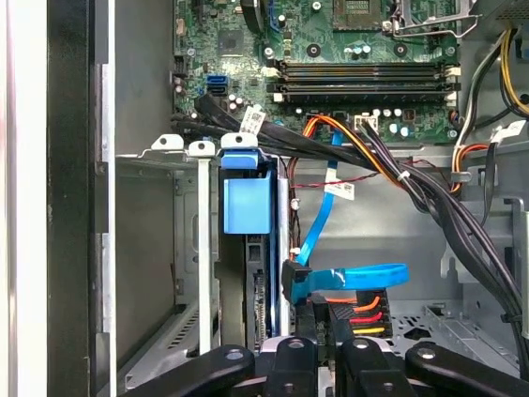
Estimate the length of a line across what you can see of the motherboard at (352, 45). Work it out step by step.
Real size ≈ 24.3 cm
Endpoints: (174, 45), (457, 45)
Size in the image = 457 - 174 = 283 px
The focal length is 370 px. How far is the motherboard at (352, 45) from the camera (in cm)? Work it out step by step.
Depth = focal length × real size / size in the image = 370 × 24.3 / 283 = 31.8 cm
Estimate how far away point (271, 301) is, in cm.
18.3
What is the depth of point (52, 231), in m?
0.159
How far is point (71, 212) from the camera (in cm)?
15.9
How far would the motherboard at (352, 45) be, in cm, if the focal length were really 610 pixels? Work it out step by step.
Depth = focal length × real size / size in the image = 610 × 24.3 / 283 = 52.4 cm
